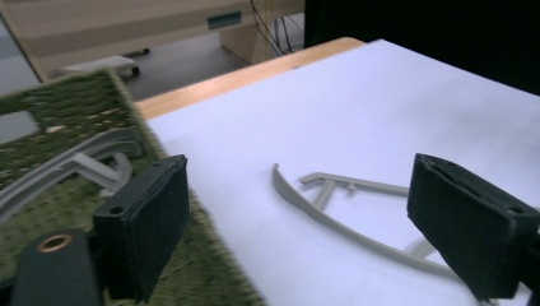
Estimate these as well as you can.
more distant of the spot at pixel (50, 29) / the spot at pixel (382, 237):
the spot at pixel (50, 29)
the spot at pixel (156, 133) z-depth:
0.399 m
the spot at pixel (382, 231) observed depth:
0.286 m
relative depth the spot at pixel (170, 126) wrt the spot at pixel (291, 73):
-0.135 m
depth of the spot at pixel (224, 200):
0.312 m
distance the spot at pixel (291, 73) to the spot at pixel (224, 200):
0.328 m
